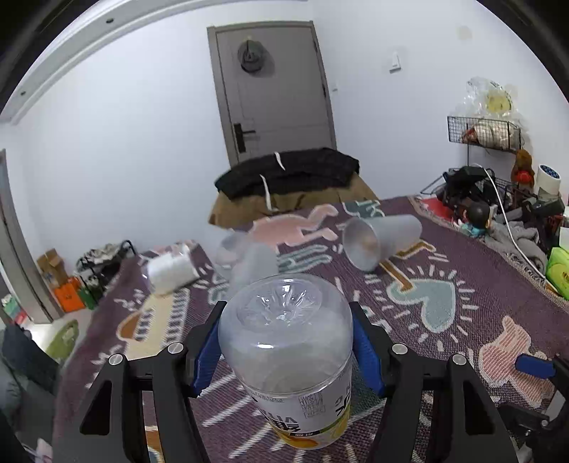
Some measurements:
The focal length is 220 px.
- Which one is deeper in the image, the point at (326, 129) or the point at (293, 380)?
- The point at (326, 129), by depth.
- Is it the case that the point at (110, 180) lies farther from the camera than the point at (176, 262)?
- Yes.
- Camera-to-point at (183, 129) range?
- Roughly 1.36 m from the viewpoint.
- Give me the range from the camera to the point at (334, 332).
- It's 0.08 m away.
